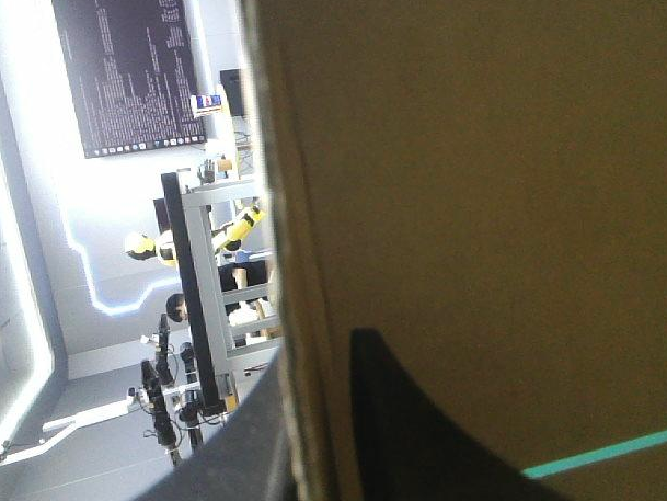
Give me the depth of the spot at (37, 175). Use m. about 3.783 m
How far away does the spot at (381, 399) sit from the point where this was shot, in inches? about 3.4 in
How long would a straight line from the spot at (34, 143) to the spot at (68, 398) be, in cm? about 176.6 cm
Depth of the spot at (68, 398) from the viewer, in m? about 3.678 m
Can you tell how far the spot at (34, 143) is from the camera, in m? about 3.752 m
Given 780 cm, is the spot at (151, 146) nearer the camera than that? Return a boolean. true
